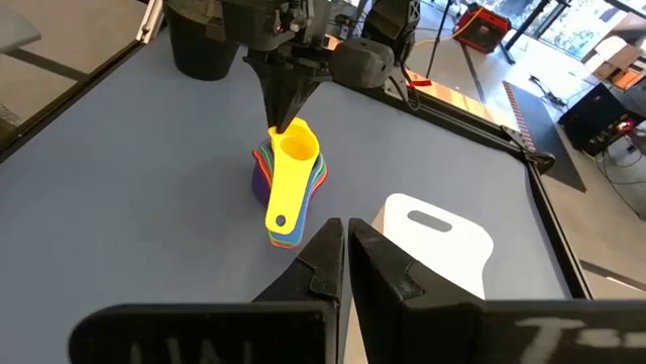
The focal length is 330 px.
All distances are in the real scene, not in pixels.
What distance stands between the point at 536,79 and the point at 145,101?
5020 mm

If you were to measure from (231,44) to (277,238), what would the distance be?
0.30 meters

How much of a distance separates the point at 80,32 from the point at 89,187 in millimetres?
1892

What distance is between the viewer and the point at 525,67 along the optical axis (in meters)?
4.49

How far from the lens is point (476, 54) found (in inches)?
166.30

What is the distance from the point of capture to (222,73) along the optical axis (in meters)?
0.51

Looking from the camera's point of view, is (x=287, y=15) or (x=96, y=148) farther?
(x=96, y=148)

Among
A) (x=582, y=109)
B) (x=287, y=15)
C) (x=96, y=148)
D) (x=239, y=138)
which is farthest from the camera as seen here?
(x=582, y=109)

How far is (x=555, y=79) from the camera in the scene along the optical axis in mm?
4207

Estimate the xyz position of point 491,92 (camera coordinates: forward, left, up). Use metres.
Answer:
(3.535, -1.883, 0.994)

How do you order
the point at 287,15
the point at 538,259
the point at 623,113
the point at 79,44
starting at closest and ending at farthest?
the point at 287,15 < the point at 538,259 < the point at 79,44 < the point at 623,113

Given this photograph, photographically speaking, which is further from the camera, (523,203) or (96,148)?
(523,203)

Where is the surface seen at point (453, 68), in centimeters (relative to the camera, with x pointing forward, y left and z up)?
(358.3, -149.8, 127.0)

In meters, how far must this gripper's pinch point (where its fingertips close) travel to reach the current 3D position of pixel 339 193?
0.34

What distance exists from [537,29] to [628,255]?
3.34 m

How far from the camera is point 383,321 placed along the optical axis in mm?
68

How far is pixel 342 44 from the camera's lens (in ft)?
0.89

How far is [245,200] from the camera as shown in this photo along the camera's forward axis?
15.36 inches

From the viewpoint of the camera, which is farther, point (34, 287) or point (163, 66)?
point (163, 66)

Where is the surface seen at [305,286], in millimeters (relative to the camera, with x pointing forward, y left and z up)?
(64, 2, -20)

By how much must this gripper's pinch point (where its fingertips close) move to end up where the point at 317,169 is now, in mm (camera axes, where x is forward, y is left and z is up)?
(241, 10, 35)

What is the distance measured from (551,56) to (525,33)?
0.46 metres

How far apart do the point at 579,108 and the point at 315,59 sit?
4289 mm

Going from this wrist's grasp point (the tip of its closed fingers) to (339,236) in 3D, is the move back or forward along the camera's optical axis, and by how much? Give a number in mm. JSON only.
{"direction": "back", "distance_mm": 18}

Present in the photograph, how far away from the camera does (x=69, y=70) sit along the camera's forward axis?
1543 millimetres

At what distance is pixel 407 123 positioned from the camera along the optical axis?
629mm

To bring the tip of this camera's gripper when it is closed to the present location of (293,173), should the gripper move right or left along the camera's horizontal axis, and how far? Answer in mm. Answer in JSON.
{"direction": "left", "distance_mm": 33}
